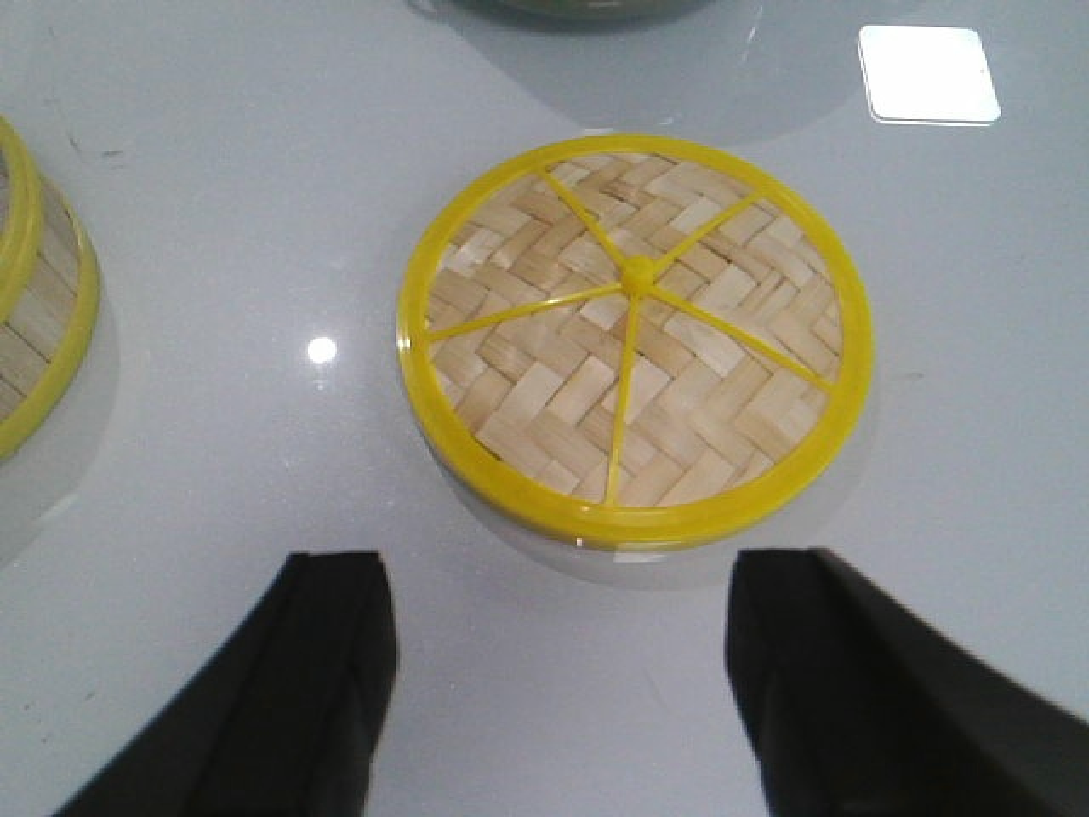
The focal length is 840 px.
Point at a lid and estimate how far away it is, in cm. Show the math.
Location: (637, 348)
Endpoints: (399, 342), (870, 342)
Size in the image = 870 - 399 = 471 px
Actual size ≈ 21.5 cm
Distance from the camera = focal length · actual size / size in the image = 840 · 21.5 / 471 = 38.3 cm
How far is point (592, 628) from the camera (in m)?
0.343
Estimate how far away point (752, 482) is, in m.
0.350
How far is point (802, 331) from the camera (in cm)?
37.7
